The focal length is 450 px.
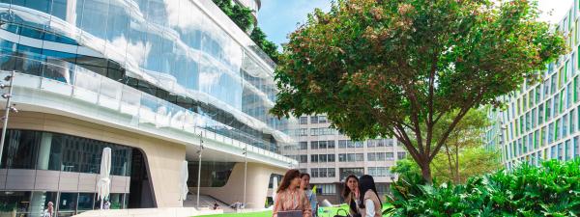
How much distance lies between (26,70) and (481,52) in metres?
20.7

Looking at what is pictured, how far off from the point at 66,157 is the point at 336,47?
21161 mm

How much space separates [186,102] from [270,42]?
24.1 metres

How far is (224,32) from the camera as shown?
137 feet

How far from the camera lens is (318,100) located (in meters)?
11.0

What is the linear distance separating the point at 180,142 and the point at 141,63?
7.06 m

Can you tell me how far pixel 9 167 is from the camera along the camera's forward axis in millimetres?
23281

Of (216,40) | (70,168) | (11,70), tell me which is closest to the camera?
(11,70)

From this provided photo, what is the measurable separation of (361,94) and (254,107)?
126 feet

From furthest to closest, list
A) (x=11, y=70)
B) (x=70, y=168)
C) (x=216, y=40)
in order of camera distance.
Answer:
(x=216, y=40) > (x=70, y=168) > (x=11, y=70)

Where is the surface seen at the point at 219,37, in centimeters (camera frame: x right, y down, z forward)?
(-638, -651, 4078)

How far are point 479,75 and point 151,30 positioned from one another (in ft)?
83.9

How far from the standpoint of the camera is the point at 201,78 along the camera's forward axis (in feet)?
121

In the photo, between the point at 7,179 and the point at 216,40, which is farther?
the point at 216,40

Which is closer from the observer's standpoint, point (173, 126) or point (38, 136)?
point (38, 136)

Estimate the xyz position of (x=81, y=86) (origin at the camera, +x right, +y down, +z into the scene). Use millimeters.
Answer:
(-11153, -1190, 23984)

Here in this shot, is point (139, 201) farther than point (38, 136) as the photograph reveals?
Yes

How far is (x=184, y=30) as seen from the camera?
35219mm

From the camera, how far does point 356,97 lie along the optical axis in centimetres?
1093

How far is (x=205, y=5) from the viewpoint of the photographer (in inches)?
1518

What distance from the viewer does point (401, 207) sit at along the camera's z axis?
7.95 meters

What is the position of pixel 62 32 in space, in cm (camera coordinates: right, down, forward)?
(-1235, -414, 2430)

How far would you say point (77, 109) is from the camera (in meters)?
23.9
